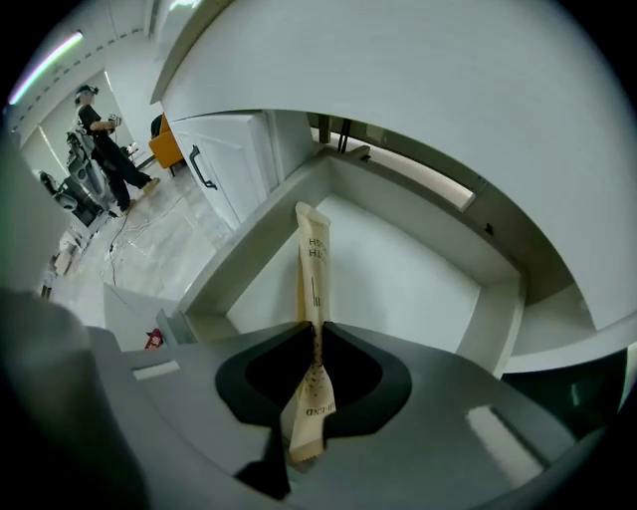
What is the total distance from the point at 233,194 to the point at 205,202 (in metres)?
1.078

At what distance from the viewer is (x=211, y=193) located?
0.434 meters

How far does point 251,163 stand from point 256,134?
39 mm

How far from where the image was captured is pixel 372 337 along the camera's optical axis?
0.080 m

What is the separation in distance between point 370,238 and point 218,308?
18.2cm

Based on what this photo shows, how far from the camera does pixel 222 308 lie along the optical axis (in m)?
0.141

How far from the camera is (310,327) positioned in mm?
97

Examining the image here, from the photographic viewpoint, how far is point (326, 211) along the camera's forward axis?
178 millimetres

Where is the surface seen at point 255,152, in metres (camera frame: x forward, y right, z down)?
(0.121, -0.060, -0.092)

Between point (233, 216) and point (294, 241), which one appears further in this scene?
point (233, 216)

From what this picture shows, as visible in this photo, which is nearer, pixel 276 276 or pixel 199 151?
pixel 276 276

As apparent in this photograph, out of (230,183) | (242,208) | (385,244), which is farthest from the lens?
(242,208)

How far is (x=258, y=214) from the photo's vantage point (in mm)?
133

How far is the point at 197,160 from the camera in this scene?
272 millimetres

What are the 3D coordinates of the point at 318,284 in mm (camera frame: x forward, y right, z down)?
(106, -1, 24)

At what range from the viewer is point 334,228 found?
0.169 metres

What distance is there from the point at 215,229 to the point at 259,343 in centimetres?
103.9
